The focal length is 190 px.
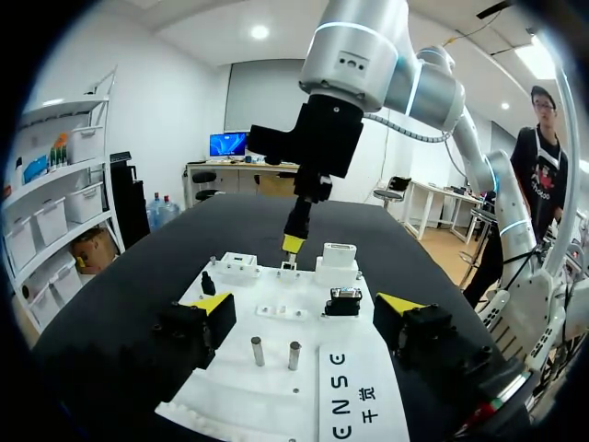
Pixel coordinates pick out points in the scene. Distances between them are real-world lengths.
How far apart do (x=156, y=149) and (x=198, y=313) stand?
2459 millimetres

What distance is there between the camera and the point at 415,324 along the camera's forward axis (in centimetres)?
6.2

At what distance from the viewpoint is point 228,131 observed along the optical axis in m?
2.847

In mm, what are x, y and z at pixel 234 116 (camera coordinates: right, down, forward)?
(-1166, -1825, 2750)

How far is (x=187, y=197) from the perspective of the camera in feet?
7.893

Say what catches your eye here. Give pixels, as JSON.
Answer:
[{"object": "board", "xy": [268, 391]}]

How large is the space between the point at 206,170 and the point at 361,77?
2.798 meters

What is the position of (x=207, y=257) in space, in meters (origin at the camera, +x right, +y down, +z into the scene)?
(-0.173, 0.058, 0.316)

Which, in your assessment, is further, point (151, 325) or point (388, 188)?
point (388, 188)

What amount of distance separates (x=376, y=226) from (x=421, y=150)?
2.359m

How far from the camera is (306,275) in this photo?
0.289 meters

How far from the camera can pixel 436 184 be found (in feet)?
7.272

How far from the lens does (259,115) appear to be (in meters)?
2.711

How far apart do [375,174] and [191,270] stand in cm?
289.6

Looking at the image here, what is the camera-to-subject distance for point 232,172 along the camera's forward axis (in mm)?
2836

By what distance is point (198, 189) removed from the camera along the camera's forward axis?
96.02 inches

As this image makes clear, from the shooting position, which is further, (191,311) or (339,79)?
(339,79)

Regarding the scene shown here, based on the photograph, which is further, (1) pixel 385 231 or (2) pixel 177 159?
(2) pixel 177 159
